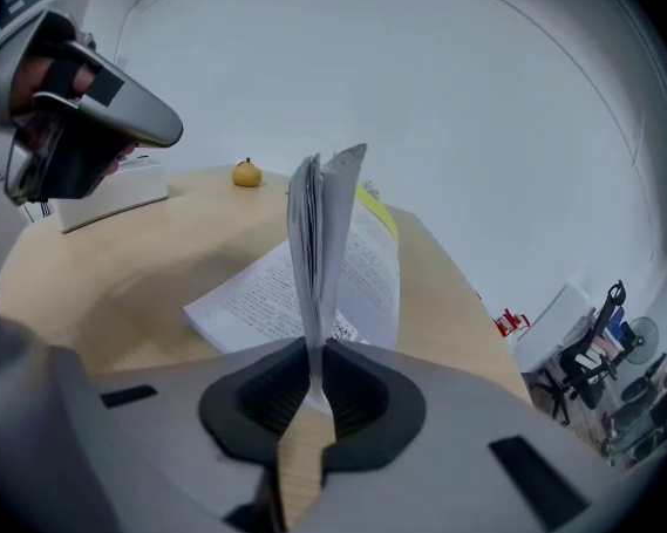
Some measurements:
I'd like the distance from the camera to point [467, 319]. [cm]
about 25.7 cm
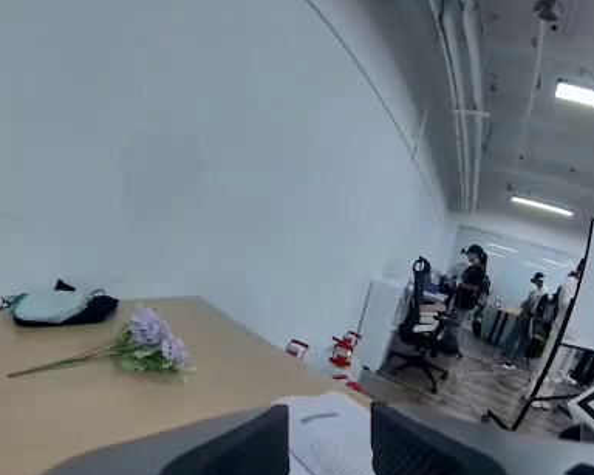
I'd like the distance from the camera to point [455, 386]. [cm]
about 164.6 cm
